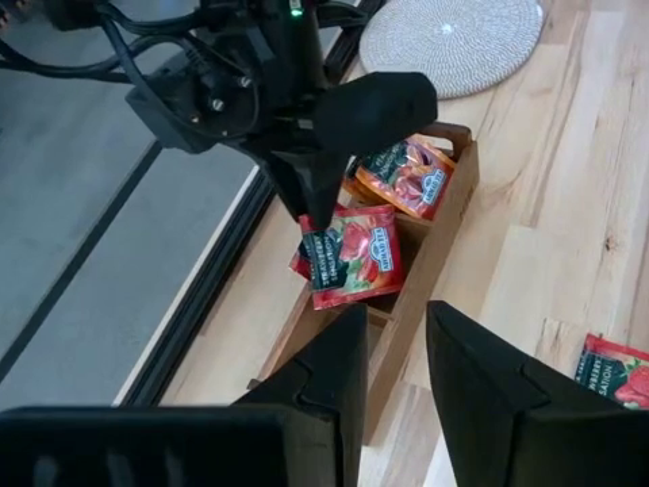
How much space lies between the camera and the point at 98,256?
180.7 centimetres

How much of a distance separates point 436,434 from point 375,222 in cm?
15.5

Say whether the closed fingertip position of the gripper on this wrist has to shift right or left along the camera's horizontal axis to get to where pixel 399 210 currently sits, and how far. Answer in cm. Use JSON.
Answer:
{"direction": "right", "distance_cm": 3.9}

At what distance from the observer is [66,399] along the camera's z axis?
4.957 feet

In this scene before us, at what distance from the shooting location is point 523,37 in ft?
1.411

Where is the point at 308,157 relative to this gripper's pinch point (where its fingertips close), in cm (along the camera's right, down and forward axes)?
(-2.7, -7.0, 14.8)

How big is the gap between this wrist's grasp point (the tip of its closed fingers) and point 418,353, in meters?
0.230

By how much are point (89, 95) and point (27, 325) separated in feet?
4.321

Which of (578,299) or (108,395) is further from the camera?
(108,395)

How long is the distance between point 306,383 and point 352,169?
29.0 cm

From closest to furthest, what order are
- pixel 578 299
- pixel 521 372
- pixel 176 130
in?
pixel 521 372, pixel 176 130, pixel 578 299

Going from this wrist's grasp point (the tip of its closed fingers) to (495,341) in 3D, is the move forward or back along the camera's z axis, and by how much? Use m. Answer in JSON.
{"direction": "back", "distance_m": 0.029}

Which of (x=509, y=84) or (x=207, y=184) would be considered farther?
(x=207, y=184)

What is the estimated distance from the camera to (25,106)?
8.604 feet

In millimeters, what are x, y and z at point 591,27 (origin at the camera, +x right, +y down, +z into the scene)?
(267, -216, 416)

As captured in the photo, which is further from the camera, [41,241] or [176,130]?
[41,241]

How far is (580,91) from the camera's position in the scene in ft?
1.263

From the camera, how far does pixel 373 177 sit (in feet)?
1.089

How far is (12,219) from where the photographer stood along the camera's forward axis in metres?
2.123

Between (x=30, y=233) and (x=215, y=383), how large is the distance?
2056 mm

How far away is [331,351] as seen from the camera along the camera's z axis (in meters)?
0.078

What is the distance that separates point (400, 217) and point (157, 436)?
30.2 cm

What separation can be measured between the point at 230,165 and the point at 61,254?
800 mm

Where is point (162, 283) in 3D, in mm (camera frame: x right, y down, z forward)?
(-573, 143, 1614)

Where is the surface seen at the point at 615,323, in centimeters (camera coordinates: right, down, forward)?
(20.1, 5.5, 28.4)

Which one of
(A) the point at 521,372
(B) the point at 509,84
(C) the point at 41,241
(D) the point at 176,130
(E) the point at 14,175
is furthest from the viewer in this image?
(E) the point at 14,175

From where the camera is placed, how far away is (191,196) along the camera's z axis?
178.5 cm
